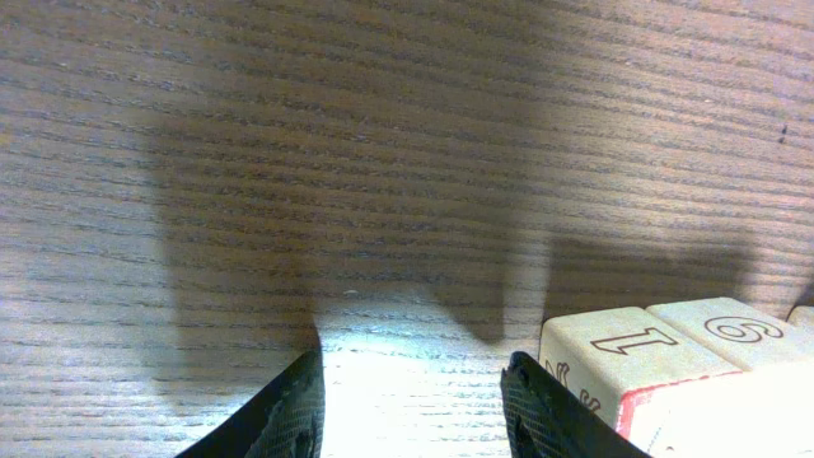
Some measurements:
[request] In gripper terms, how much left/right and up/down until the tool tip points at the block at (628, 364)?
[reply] right by 5 centimeters, up by 1 centimeter
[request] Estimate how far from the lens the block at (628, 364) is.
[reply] 9 centimeters
